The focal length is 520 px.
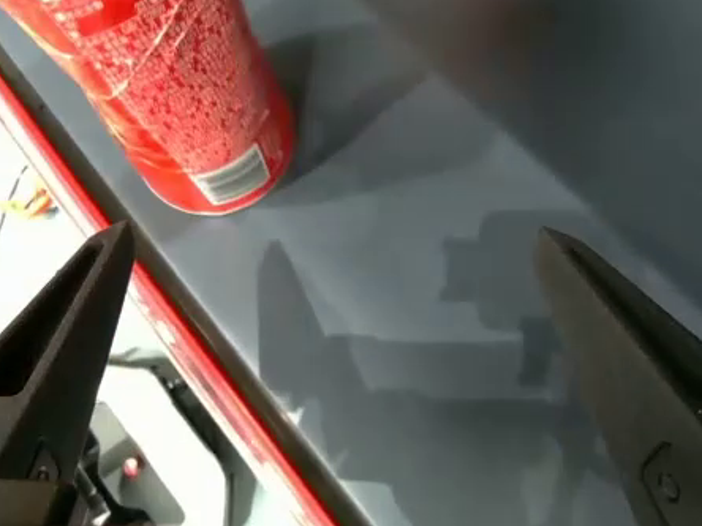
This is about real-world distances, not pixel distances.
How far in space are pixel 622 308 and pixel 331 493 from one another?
0.135 m

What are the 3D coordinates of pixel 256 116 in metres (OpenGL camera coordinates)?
(-0.034, 0.052, -0.182)

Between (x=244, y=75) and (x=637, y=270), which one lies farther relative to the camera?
(x=637, y=270)

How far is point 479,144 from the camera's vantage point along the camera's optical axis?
0.755 feet

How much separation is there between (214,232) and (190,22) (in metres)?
0.109

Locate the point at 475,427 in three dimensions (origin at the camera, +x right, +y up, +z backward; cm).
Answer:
(4.6, -6.2, -20.2)

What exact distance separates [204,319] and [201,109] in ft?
0.303

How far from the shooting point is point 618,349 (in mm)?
96

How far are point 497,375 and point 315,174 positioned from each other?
0.364ft

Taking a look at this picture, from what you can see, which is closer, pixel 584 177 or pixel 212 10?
pixel 212 10

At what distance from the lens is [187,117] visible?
0.153 metres

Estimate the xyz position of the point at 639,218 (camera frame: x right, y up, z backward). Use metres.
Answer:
(0.116, 0.018, -0.222)

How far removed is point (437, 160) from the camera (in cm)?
22.9

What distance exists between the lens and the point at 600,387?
0.335 ft

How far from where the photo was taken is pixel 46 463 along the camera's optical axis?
7.6 centimetres

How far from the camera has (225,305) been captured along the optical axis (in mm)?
213

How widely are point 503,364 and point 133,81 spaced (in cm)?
16.4

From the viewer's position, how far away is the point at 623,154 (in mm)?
229

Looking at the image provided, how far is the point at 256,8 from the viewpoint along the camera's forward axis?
248 mm

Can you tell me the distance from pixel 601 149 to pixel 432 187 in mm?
73

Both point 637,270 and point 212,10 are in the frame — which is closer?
point 212,10
